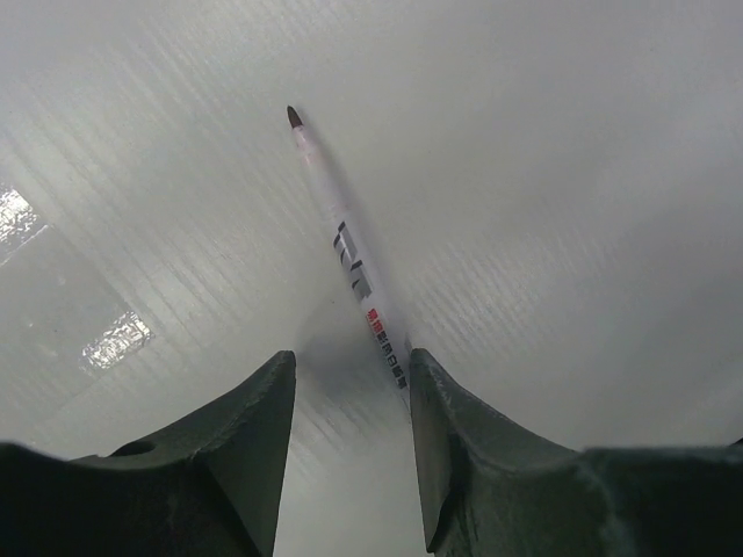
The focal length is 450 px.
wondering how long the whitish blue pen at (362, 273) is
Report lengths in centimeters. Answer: Around 9.3 cm, longest side.
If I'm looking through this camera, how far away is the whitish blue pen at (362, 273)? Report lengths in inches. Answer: Roughly 5.8 in from the viewpoint.
